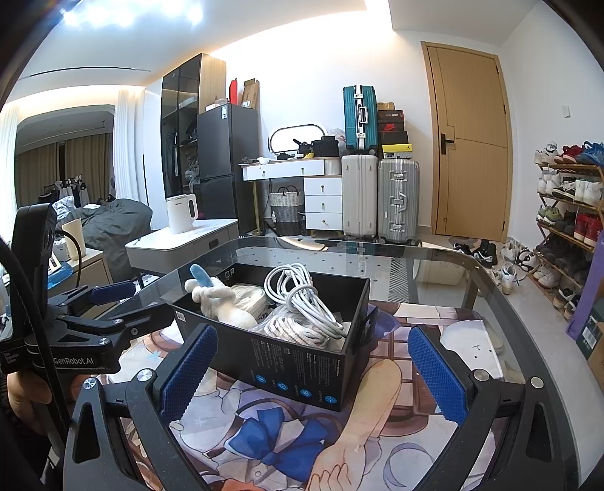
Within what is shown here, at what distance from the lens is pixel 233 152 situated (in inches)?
79.87

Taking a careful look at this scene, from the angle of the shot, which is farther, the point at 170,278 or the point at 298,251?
the point at 298,251

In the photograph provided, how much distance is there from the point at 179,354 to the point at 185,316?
14.4cm

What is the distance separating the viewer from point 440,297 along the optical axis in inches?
13.28

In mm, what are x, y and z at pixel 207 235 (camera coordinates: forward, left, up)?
(1154, 569, 142)

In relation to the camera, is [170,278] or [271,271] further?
[170,278]

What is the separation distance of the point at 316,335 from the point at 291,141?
2415mm

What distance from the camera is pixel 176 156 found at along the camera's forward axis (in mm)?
2312

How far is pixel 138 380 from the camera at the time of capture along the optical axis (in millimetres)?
48

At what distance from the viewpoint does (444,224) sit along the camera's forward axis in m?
2.098

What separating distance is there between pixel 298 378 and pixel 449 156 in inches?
94.94

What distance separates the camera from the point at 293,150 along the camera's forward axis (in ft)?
7.101

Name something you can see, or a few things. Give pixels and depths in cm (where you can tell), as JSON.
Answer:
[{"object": "glass table", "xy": [433, 264]}, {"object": "coiled white cable", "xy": [298, 298]}, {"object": "black open box", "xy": [298, 371], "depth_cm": 15.9}, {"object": "white kettle", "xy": [181, 213], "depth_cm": 118.3}, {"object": "anime-print mat", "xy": [377, 407], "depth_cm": 16.6}, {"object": "blue ear", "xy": [201, 275], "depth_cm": 21.7}]

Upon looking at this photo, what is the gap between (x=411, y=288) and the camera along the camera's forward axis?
0.372m

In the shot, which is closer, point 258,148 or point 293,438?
point 293,438

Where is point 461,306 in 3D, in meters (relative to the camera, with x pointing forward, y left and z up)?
(0.301, -0.228, -0.070)

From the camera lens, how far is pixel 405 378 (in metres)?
0.194

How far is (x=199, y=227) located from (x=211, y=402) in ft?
4.307
